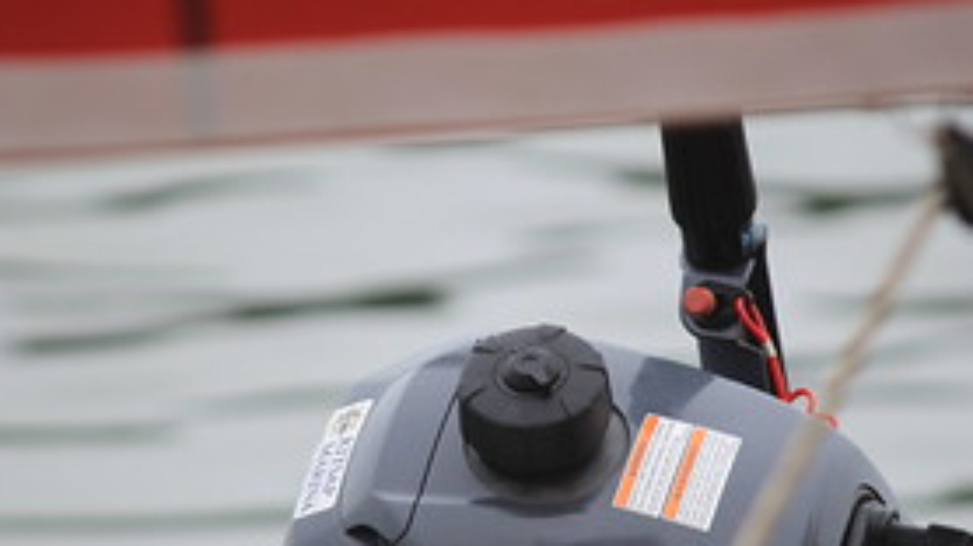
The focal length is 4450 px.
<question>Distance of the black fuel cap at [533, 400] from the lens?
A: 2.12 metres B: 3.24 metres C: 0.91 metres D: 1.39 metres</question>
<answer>A</answer>
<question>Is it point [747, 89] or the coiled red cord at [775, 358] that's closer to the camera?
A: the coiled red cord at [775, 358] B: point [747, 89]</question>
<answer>B</answer>
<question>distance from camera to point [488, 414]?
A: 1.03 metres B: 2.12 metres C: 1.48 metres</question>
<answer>B</answer>
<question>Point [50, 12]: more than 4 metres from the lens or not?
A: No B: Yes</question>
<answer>A</answer>
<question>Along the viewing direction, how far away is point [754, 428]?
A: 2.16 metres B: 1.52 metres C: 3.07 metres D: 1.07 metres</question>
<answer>A</answer>
